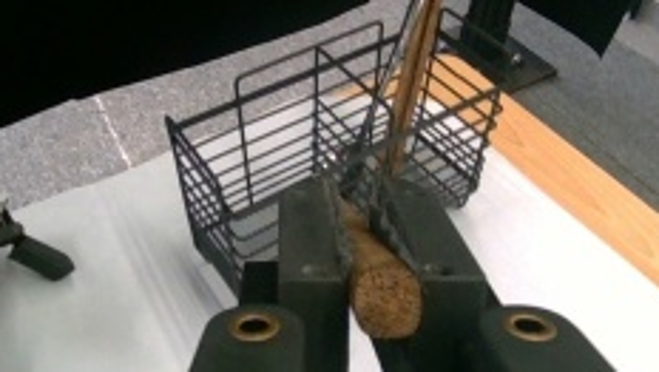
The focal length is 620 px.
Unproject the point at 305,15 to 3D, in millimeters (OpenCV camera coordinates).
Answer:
(-58, -388, 1409)

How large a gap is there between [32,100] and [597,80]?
1391 millimetres

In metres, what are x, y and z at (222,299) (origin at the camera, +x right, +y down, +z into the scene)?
(-0.075, 0.079, 0.425)

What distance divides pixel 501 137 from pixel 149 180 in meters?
0.317

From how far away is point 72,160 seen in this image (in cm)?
140.9

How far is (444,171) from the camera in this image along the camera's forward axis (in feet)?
1.671

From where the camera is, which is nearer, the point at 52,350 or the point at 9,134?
the point at 52,350

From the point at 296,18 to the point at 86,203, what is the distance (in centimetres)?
101.3

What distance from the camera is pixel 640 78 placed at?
169.1 cm

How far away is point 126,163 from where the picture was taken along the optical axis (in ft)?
4.605

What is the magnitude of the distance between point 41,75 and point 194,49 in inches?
12.26

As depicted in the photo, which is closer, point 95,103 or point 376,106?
point 376,106

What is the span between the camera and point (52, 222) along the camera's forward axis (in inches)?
18.30

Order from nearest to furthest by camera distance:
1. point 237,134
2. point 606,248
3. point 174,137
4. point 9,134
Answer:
point 174,137, point 606,248, point 237,134, point 9,134

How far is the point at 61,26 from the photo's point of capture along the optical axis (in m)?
1.088

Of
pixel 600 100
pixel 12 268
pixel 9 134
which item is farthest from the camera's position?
pixel 600 100

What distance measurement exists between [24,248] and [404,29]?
29.4 centimetres

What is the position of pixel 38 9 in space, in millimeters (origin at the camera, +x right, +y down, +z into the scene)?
(-506, -306, 1043)

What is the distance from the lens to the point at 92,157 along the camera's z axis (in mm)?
1416

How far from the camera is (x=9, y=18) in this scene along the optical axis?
1022 mm

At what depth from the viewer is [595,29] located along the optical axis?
4.640 feet

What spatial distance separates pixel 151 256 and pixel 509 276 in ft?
0.853

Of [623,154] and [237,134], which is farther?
[623,154]
